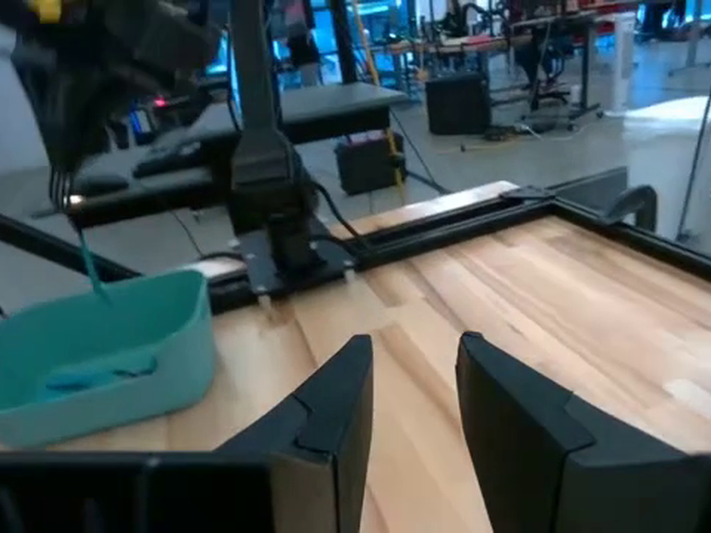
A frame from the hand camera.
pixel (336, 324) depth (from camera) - 20.1in
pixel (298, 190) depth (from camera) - 21.5in
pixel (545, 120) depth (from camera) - 166.8in
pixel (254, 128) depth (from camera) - 21.1in
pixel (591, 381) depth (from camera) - 14.6in
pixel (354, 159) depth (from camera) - 128.2in
